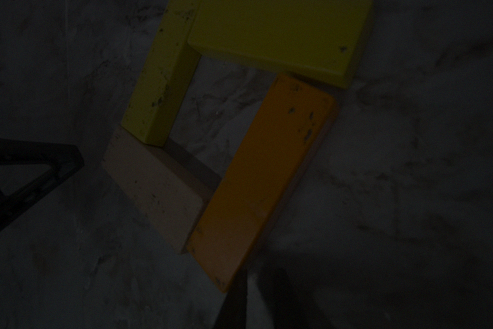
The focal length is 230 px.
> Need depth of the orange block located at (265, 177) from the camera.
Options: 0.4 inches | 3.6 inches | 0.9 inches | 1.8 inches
3.6 inches
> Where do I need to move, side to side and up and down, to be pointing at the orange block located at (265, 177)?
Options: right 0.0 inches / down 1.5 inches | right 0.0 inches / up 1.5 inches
right 0.0 inches / up 1.5 inches
